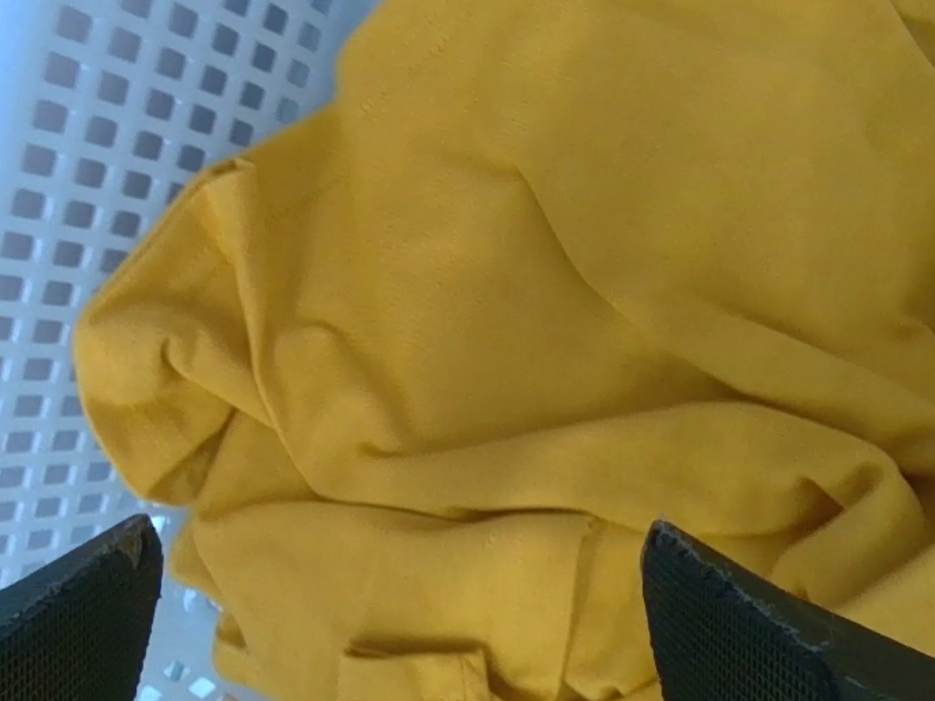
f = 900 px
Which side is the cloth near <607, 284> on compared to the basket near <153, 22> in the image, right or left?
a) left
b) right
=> b)
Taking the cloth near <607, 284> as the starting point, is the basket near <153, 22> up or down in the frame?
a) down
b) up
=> b)
